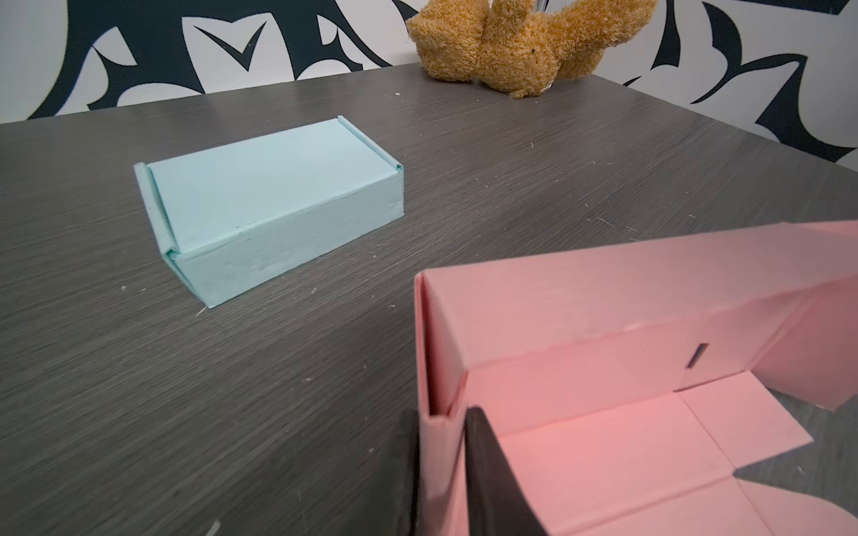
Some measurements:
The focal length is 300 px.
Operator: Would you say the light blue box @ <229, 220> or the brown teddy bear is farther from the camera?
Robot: brown teddy bear
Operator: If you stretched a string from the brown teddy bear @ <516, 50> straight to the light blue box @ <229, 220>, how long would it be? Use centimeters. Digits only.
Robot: 40.2
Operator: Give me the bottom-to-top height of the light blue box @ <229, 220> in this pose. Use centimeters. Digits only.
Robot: 4.3
